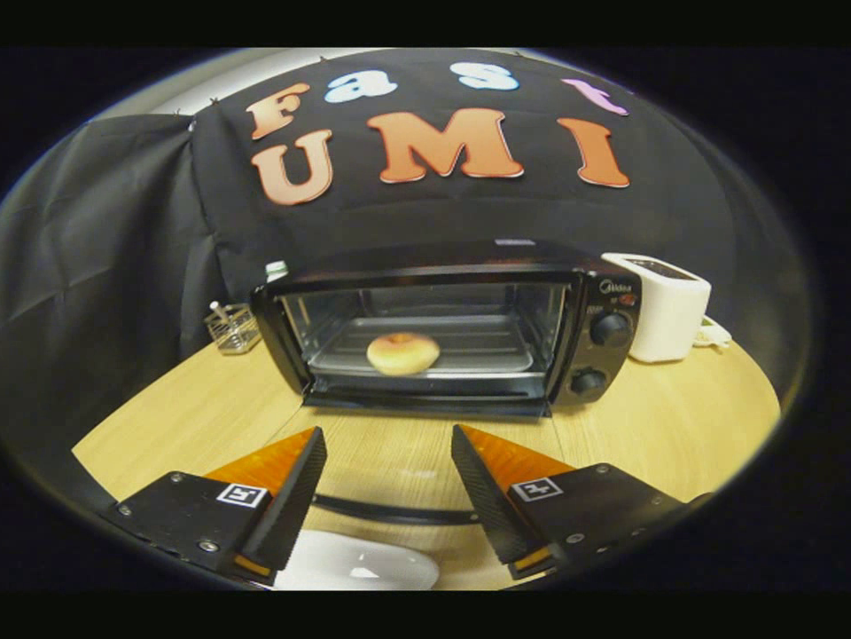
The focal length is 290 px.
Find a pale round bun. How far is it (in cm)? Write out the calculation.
Pixel: (402, 353)
Endpoints: (367, 354), (439, 354)
Size in the image = 439 - 367 = 72 px
Real size ≈ 7.5 cm
Depth = focal length · real size / size in the image = 290 · 7.5 / 72 = 30.2 cm
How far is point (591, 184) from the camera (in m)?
0.50
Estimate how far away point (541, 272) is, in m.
0.20
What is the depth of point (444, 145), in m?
0.57
